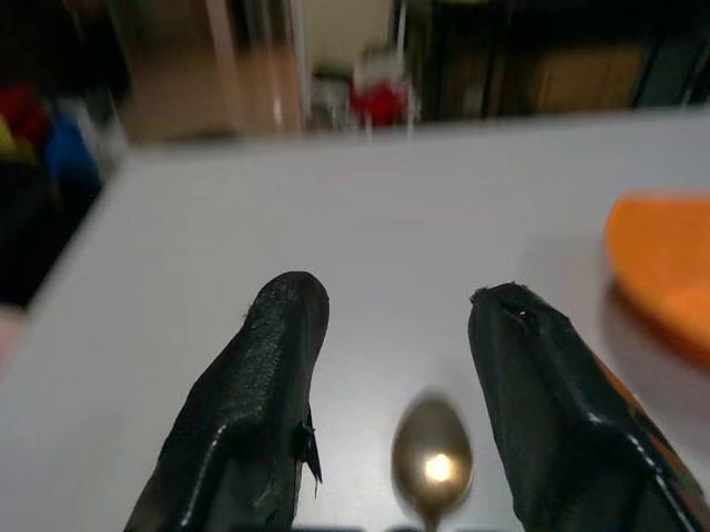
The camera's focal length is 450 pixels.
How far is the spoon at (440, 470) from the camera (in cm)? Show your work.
Real size ≈ 5.6 cm
Endpoints: (403, 415), (461, 502)
Size in pixels = √((461 − 403)² + (502 − 415)²) = 105 px
Distance = focal length × real size ÷ size in pixels = 450 × 5.6 ÷ 105 = 24.0 cm
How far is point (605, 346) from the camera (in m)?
0.31
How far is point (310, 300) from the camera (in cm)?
8.8
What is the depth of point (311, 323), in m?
0.09
